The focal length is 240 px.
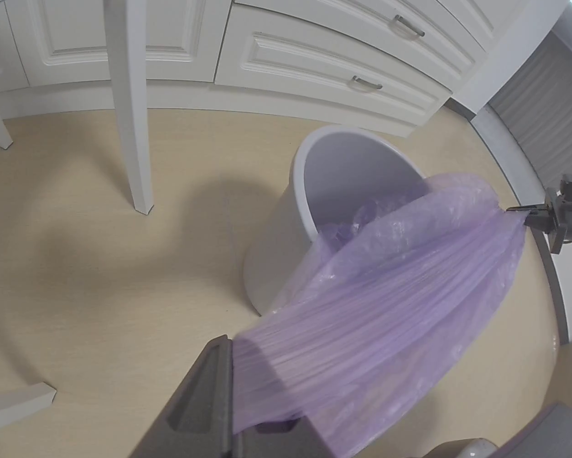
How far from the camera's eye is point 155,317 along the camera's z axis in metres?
0.297

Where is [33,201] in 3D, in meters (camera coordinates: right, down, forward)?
(-0.431, -0.046, 0.258)

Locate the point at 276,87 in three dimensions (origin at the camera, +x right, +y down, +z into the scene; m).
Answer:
(-0.010, -0.337, 0.516)

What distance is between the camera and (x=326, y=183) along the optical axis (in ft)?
1.119

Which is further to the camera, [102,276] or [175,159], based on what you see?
[175,159]

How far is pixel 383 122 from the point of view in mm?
769

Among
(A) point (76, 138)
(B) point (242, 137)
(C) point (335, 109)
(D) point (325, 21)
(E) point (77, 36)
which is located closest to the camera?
(E) point (77, 36)

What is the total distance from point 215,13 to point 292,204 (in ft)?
1.297

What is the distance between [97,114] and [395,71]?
2.511 feet

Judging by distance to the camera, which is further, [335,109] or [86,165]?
[335,109]

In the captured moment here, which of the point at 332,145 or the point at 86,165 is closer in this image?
the point at 332,145

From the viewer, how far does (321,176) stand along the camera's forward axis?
32.1cm

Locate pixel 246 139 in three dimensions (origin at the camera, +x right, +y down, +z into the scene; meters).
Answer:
(-0.087, -0.211, 0.527)

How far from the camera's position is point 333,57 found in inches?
18.89

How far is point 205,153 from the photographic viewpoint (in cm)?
46.0

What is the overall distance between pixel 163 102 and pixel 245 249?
0.386 meters

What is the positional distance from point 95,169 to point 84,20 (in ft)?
0.912

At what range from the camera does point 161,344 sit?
0.937 feet

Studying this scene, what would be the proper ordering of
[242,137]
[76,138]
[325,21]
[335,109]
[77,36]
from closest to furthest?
[77,36]
[76,138]
[325,21]
[242,137]
[335,109]

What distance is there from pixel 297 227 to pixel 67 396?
1.231 feet

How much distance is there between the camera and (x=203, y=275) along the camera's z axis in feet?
1.167

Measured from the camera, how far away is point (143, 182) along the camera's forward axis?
281 mm

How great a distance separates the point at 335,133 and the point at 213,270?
0.883 feet
